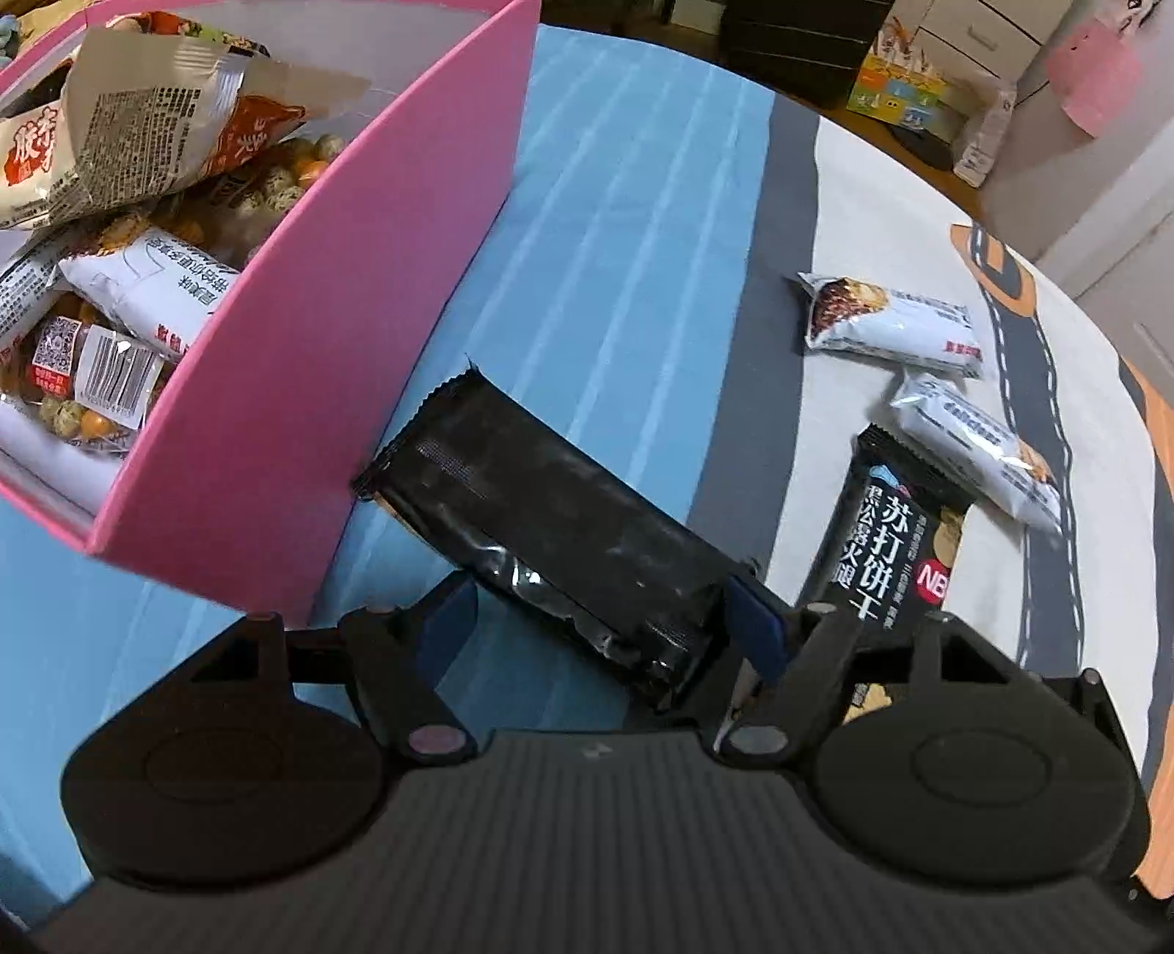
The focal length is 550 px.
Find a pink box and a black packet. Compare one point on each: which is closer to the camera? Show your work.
Pink box: at (230, 501), depth ≈ 8.3 cm
Black packet: at (507, 498), depth ≈ 15.6 cm
Compare the depths: 8.3 < 15.6
Closer to the camera: pink box
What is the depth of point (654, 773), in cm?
5.5
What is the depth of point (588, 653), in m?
0.144
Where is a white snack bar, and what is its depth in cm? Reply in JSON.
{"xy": [976, 445], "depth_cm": 18.2}
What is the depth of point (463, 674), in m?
0.139
